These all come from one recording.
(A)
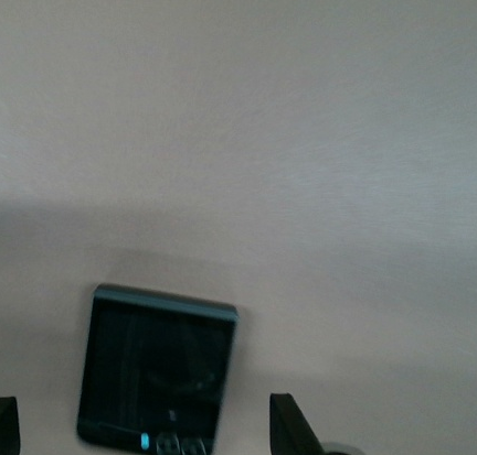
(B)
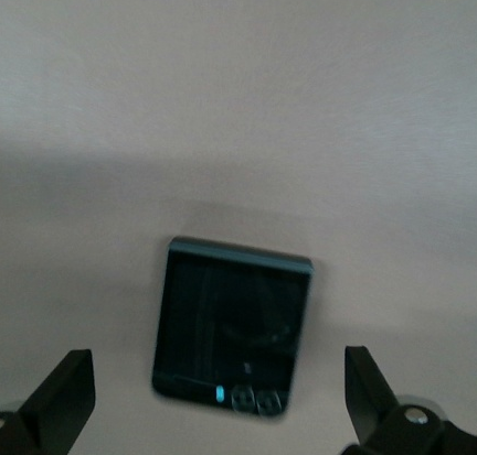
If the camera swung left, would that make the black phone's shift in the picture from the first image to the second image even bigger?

yes

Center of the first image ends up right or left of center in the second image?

right

